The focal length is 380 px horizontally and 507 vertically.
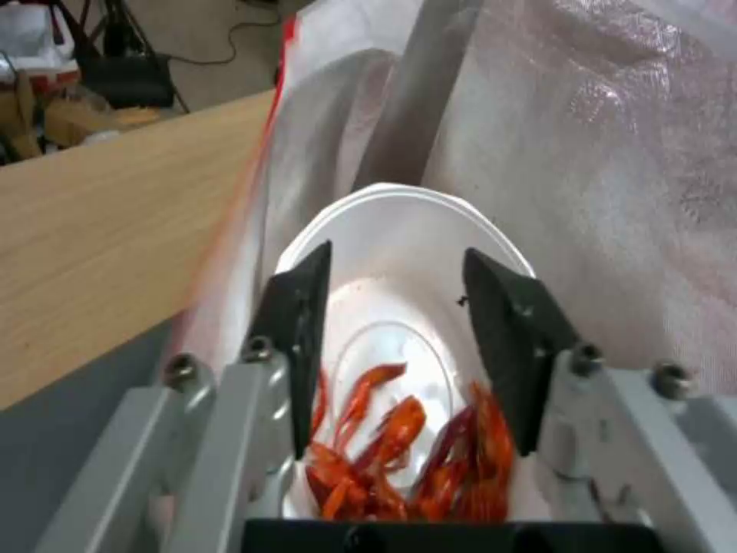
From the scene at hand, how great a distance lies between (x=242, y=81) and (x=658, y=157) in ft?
7.17

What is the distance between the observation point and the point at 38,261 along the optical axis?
1.307 feet

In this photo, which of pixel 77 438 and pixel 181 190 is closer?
pixel 77 438

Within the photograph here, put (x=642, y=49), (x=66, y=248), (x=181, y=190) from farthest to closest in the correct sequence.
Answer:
(x=181, y=190) → (x=66, y=248) → (x=642, y=49)

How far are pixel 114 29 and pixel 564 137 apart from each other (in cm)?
212.7

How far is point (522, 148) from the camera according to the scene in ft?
0.89

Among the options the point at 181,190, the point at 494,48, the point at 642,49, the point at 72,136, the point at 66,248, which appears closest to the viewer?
the point at 642,49

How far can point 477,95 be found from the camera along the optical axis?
0.28 m

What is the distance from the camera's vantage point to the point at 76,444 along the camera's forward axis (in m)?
0.33

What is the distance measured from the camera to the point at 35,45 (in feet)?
4.40

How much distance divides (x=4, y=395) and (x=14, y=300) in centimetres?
8.0

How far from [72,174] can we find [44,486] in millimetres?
296

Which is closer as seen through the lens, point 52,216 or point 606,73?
point 606,73

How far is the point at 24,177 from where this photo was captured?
1.465 ft

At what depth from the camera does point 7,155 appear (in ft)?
3.91

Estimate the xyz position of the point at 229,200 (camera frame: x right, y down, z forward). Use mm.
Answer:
(-187, -78, 496)

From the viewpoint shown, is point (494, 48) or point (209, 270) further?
point (209, 270)

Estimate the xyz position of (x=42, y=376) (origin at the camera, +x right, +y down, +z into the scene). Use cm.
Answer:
(-30.8, 7.0, 34.6)

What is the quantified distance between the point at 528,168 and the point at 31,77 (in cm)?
170.6

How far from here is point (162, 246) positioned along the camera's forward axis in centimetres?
44.1

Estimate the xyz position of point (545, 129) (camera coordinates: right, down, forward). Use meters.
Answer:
(0.123, -0.078, 0.259)

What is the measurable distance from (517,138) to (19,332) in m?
0.47

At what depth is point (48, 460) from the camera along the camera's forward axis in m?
0.32
